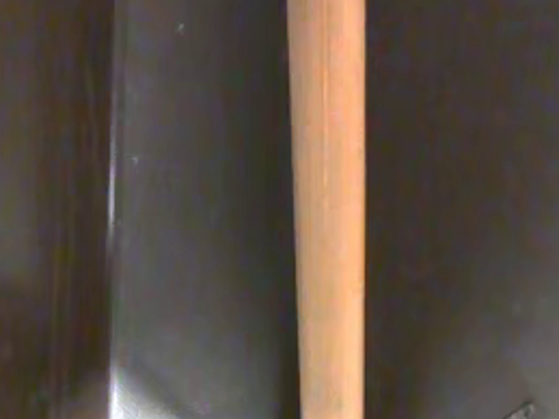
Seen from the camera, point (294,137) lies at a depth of 7.4 centimeters.
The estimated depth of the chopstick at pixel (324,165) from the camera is 7.4 centimeters.
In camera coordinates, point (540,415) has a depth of 8.2 centimeters.
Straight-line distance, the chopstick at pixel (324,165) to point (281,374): 2.7 centimeters.
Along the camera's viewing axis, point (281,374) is 8.3 centimeters out.
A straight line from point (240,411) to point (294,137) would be 3.5 centimeters long.
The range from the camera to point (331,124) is 7.3 centimeters.
